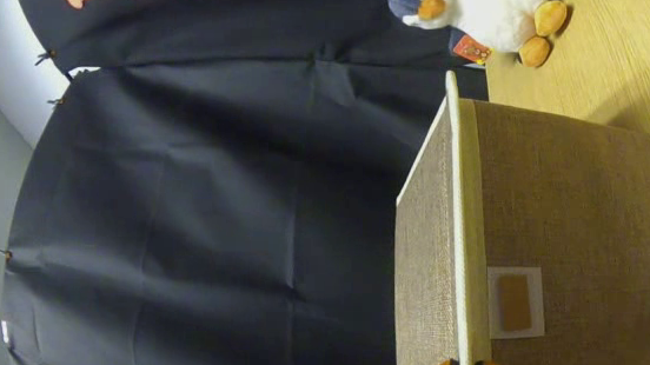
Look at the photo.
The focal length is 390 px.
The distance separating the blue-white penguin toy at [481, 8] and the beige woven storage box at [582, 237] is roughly 37.1cm.
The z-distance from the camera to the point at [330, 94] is 100.2cm.
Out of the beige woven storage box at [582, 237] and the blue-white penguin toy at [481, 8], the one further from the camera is the blue-white penguin toy.
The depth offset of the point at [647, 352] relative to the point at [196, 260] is -73.8cm.
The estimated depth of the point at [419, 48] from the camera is 91.0cm.
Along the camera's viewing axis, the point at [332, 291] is 81.5cm out.
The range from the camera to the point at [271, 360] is 76.1cm.
